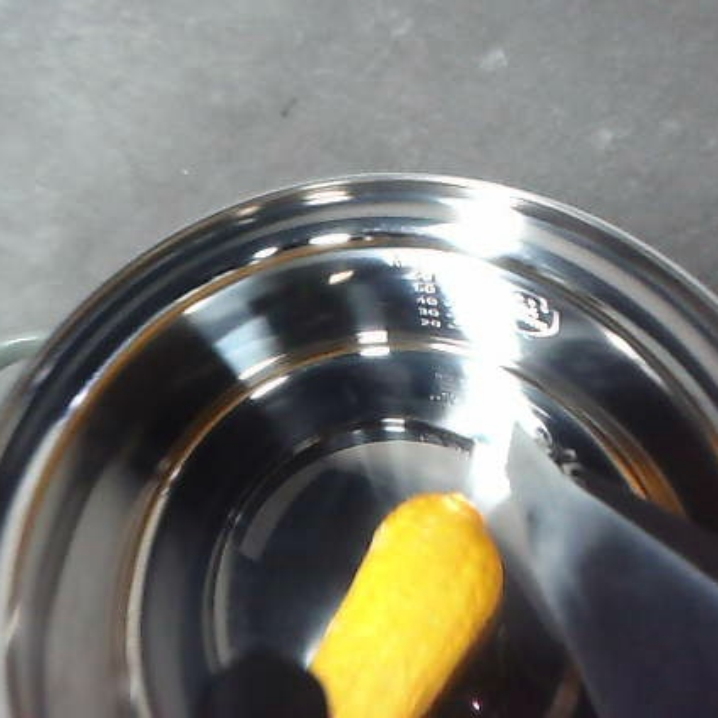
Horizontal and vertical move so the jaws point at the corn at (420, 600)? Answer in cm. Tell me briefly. It needs 5 centimetres to the right and 9 centimetres down.
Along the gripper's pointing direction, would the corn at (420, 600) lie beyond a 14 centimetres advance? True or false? False
